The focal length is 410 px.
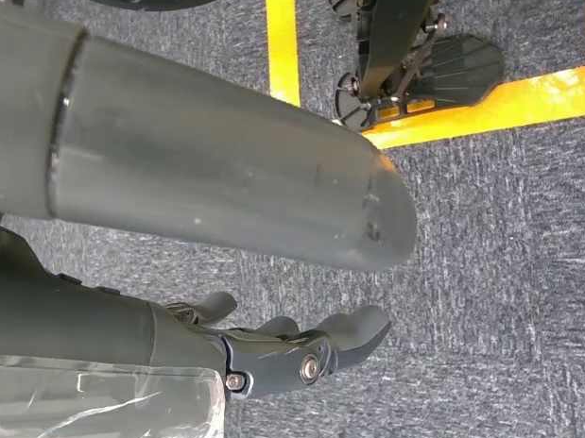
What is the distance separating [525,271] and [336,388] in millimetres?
330

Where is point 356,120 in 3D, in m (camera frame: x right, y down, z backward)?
(0.096, -0.149, -0.618)

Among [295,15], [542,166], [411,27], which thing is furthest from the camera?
[295,15]

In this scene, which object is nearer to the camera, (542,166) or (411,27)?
(411,27)

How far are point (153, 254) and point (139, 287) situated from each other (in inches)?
3.60

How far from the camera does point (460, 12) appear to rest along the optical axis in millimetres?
554

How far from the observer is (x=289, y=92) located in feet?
2.300

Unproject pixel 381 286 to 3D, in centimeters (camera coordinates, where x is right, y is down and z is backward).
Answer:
(13.2, 10.1, -61.3)

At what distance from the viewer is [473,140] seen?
0.547 metres

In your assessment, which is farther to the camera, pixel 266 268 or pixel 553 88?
pixel 266 268

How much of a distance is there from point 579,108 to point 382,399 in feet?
1.530

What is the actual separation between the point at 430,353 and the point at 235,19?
0.665 meters

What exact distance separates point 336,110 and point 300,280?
11.13 inches

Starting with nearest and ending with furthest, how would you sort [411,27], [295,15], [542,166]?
[411,27] < [542,166] < [295,15]

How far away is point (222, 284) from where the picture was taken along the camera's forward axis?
2.553 ft

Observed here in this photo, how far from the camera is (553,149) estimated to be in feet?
1.639

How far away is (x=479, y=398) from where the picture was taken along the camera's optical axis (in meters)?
0.541

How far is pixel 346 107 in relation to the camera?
62.0 centimetres

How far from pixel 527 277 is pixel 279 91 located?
1.563ft

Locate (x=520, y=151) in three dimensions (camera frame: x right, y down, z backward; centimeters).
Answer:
(28.4, -8.5, -51.8)

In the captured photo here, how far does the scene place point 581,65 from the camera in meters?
0.485

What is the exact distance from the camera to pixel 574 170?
1.603 feet
